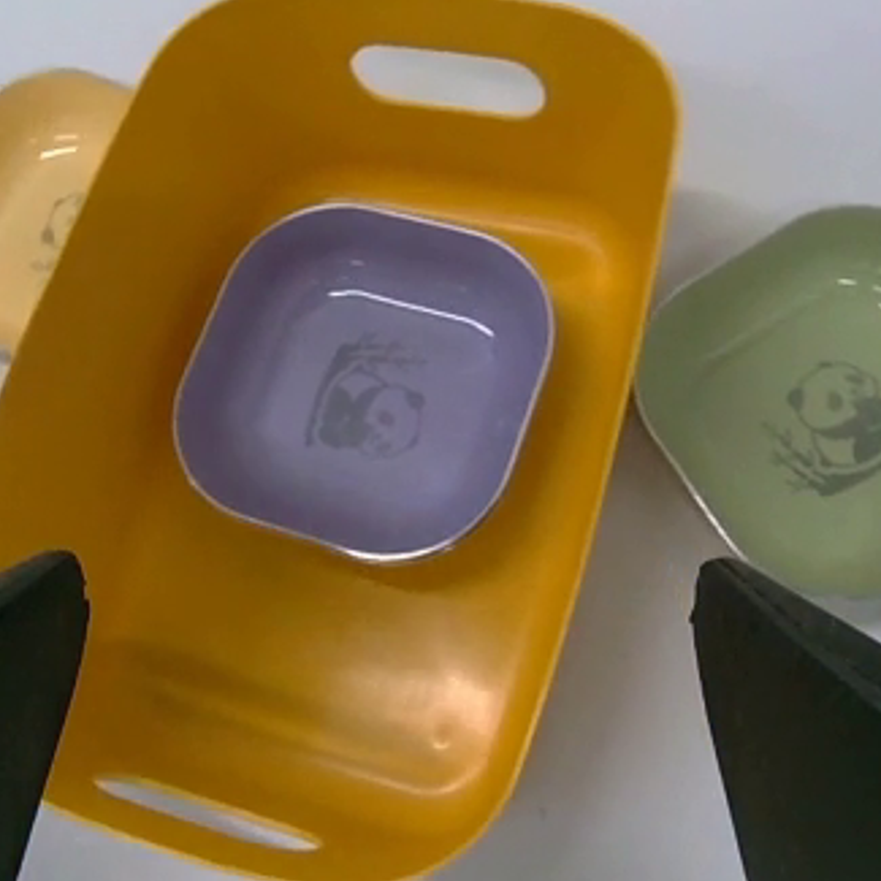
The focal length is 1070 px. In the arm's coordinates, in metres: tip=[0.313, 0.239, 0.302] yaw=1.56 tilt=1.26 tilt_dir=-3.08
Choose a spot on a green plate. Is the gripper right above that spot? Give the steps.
Green plate: at (855, 405)
Spot straight below the gripper: (562, 764)
Error right in the image ~ 0.124 m
Error up in the image ~ 0.140 m
Image right, in the arm's axes = (cos(yaw), sin(yaw)) = (cos(1.56), sin(1.56)) = (0.011, 1.000)
Image up, in the arm's axes = (-sin(yaw), cos(yaw)) = (-1.000, 0.011)
Move = error right * image right + error up * image up = 0.124 * (0.011, 1.000) + 0.140 * (-1.000, 0.011) = (-0.139, 0.126) m
New position = tip + move = (0.313, 0.239) + (-0.139, 0.126) = (0.174, 0.365) m
Length of the move = sqrt((-0.139)**2 + 0.126**2) = 0.188 m
Lined up (within 0.02 m)? 0.188 >= 0.02, so no
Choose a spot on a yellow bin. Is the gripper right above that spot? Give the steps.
Yellow bin: at (307, 716)
Spot straight below the gripper: (562, 764)
Error right in the image ~ -0.101 m
Error up in the image ~ 0.019 m
Image right, in the arm's axes = (cos(yaw), sin(yaw)) = (cos(1.56), sin(1.56)) = (0.011, 1.000)
Image up, in the arm's axes = (-sin(yaw), cos(yaw)) = (-1.000, 0.011)
Move = error right * image right + error up * image up = -0.101 * (0.011, 1.000) + 0.019 * (-1.000, 0.011) = (-0.020, -0.101) m
New position = tip + move = (0.313, 0.239) + (-0.020, -0.101) = (0.293, 0.138) m
Length of the move = sqrt((-0.020)**2 + (-0.101)**2) = 0.103 m
Lined up (within 0.02 m)? 0.103 >= 0.02, so no
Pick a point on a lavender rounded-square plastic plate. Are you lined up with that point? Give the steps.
Lavender rounded-square plastic plate: at (375, 351)
Spot straight below the gripper: (562, 764)
Error right in the image ~ -0.070 m
Error up in the image ~ 0.166 m
Image right, in the arm's axes = (cos(yaw), sin(yaw)) = (cos(1.56), sin(1.56)) = (0.011, 1.000)
Image up, in the arm's axes = (-sin(yaw), cos(yaw)) = (-1.000, 0.011)
Move = error right * image right + error up * image up = -0.070 * (0.011, 1.000) + 0.166 * (-1.000, 0.011) = (-0.167, -0.068) m
New position = tip + move = (0.313, 0.239) + (-0.167, -0.068) = (0.146, 0.171) m
Length of the move = sqrt((-0.167)**2 + (-0.068)**2) = 0.180 m
Lined up (within 0.02 m)? 0.180 >= 0.02, so no
